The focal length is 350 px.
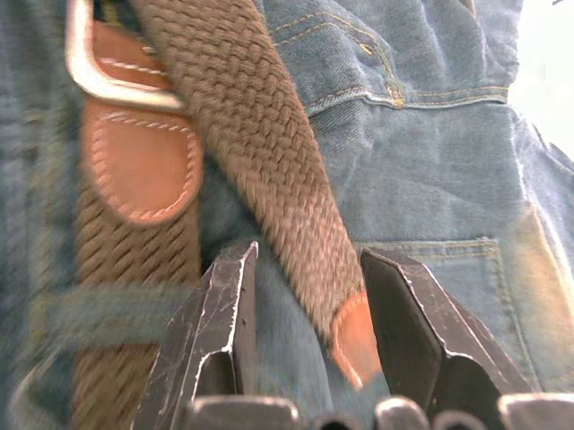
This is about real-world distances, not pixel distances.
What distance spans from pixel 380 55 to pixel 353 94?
1.78 inches

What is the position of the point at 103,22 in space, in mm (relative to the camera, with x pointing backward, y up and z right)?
(-93, 51, -49)

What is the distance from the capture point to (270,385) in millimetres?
96

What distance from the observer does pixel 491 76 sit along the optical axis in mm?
230

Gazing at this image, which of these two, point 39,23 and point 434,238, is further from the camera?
point 434,238

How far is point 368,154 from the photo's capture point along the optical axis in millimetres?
165

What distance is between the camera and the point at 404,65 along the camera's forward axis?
0.19 meters

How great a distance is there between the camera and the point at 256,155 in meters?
0.11

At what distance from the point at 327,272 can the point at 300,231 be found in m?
0.02

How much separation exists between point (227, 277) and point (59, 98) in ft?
0.21

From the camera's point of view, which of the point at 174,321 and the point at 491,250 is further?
the point at 491,250

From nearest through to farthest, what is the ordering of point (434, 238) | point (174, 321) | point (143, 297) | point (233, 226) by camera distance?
1. point (174, 321)
2. point (143, 297)
3. point (233, 226)
4. point (434, 238)

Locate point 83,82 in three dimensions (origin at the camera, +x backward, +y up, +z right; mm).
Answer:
(-87, 33, -51)

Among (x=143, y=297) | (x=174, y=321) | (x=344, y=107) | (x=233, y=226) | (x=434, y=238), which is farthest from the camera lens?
(x=434, y=238)

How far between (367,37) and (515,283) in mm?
170

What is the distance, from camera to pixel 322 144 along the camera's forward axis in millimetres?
144

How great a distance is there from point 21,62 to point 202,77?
45mm

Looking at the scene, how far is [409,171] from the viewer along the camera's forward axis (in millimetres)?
182

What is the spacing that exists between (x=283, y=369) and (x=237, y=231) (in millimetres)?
44

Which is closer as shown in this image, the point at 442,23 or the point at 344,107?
the point at 344,107

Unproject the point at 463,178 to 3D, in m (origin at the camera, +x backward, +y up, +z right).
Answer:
(-0.204, 0.020, 0.103)

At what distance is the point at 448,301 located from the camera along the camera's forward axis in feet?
0.23

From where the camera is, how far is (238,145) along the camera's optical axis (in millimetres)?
109
